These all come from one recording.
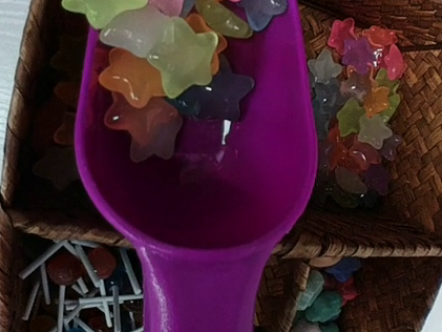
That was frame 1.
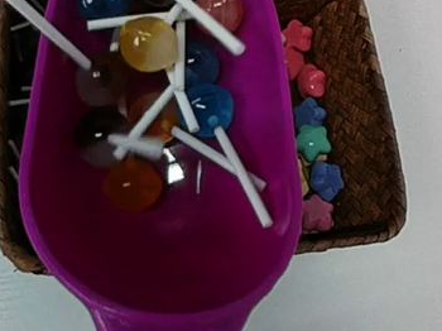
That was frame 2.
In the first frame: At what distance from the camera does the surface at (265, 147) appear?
Approximately 9.3 centimeters
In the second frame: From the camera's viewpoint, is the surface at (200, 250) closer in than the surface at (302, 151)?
Yes
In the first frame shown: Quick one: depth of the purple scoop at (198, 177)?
Approximately 9.9 centimeters
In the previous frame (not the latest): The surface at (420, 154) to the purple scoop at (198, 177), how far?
Approximately 14.1 centimeters
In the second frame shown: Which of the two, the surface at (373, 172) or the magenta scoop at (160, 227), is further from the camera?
The surface at (373, 172)
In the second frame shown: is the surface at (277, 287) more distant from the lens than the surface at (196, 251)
Yes
